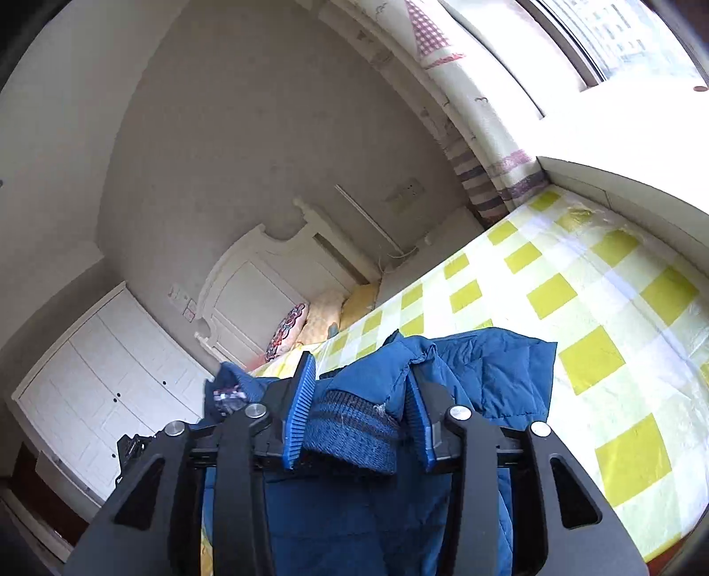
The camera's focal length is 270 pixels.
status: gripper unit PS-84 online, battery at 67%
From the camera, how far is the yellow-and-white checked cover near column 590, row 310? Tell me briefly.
The yellow-and-white checked cover near column 590, row 310 lies at roughly 0.209 m from the camera.
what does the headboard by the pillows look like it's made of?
painted wood
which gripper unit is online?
the gripper unit online is PS-84.
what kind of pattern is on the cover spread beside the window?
checked
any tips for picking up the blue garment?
grip a thick fold and lift slowly
